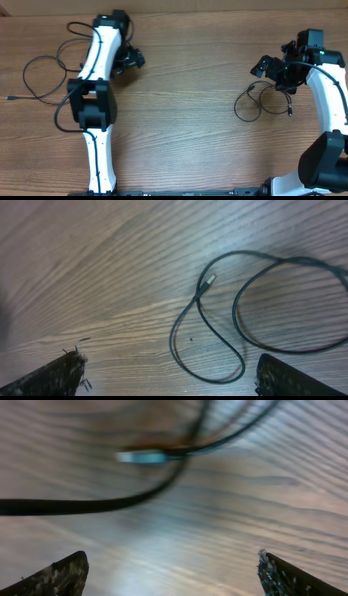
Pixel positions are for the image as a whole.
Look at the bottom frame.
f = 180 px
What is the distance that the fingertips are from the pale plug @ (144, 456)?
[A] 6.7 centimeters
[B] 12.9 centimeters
[A] 6.7 centimeters

